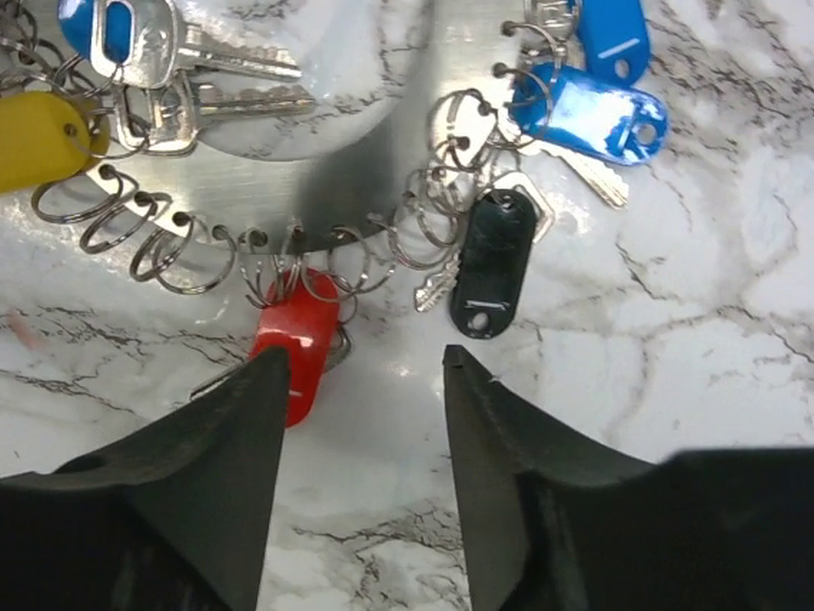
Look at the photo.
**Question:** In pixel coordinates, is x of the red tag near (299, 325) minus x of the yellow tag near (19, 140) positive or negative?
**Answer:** positive

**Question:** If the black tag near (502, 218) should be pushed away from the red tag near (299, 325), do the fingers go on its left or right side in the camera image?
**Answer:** left

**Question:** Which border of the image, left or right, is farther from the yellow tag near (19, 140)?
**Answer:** right

